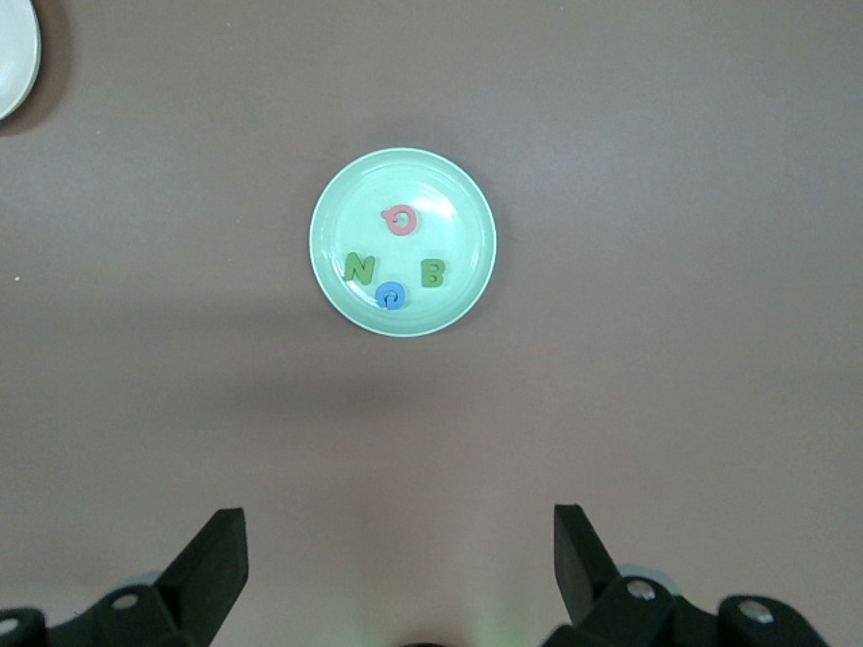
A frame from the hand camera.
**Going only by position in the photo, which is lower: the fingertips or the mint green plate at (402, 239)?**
the fingertips

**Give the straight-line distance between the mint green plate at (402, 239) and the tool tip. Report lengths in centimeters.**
43.8

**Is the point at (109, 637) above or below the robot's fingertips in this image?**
below

